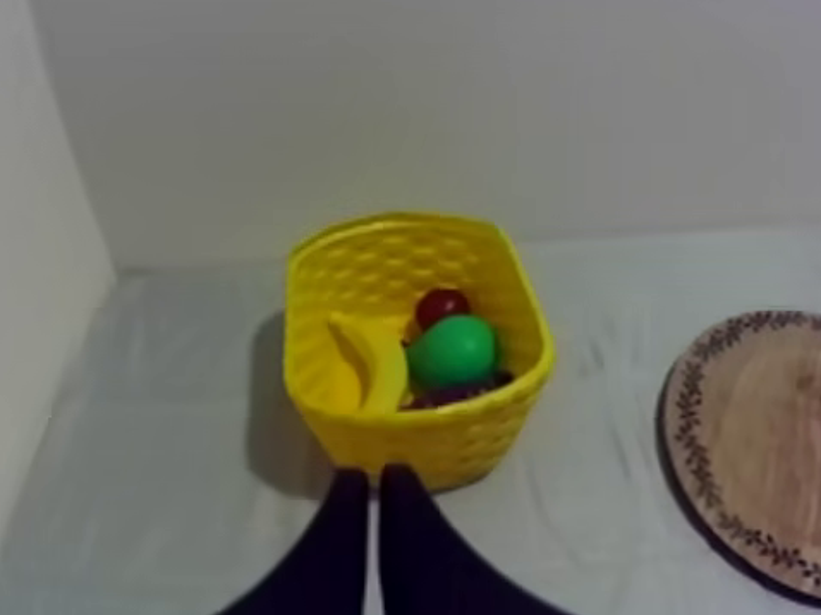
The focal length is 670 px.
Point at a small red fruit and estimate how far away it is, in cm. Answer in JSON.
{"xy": [442, 304], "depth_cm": 58.2}
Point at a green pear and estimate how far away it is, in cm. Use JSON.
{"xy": [454, 347], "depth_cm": 51.8}
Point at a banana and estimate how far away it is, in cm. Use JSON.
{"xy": [373, 365], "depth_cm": 55.0}
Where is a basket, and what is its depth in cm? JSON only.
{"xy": [430, 452], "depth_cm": 43.0}
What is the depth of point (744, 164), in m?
0.643
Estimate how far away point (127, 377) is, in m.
0.617
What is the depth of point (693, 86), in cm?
59.9
